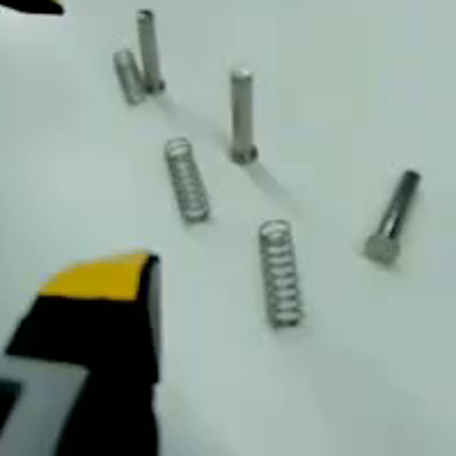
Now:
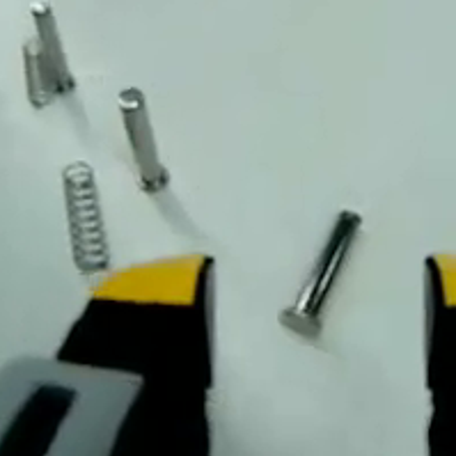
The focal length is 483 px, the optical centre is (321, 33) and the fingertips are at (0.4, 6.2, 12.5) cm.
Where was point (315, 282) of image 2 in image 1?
[395, 214]
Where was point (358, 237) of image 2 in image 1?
[417, 195]
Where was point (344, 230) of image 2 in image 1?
[410, 184]
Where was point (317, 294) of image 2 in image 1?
[397, 222]
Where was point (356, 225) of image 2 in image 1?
[417, 183]
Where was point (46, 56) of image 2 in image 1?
[142, 61]
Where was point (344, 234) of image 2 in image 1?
[410, 188]
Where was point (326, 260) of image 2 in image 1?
[400, 199]
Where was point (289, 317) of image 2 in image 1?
[371, 242]
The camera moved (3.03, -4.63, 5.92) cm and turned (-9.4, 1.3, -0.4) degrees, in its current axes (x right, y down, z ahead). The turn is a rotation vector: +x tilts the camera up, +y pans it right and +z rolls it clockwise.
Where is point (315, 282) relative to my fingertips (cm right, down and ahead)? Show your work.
Match in image 1: (395, 214)
Lens distortion: too large to triangulate
Depth: about 17.5 cm
Right of the camera: about -0.3 cm
Down from the camera: about 10.0 cm
From the fingertips = (right, down, depth) - fingertips = (-0.3, 10.0, 17.5) - (0.4, 6.2, 12.5) = (-0.7, 3.8, 5.0) cm
Between the fingers? no
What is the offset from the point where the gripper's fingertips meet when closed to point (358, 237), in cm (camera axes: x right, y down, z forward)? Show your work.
Match in image 1: (417, 195)
Lens distortion: noticeable, but triangulation still works here
Without the rotation = (417, 195) rotated by (9.4, -1.3, 0.4) degrees = (401, 111)
Disparity in y = 111 - 237 = -126 px
Pixels from centre = 111 - 33 = 78 px
Depth = (focal length * move down - pixels from centre * move ahead) / disparity = (483 * (-4.63) - 78 * 5.92) / (-126) = (-2236.29 - 461.76) / (-126) = -2698.05 / (-126) = 21.4 cm
Right of the camera: about 1.8 cm
Down from the camera: about 9.7 cm
From the fingertips = (right, down, depth) - fingertips = (1.8, 9.7, 21.4) - (0.4, 6.2, 12.5) = (1.4, 3.5, 8.9) cm
Between the fingers? no
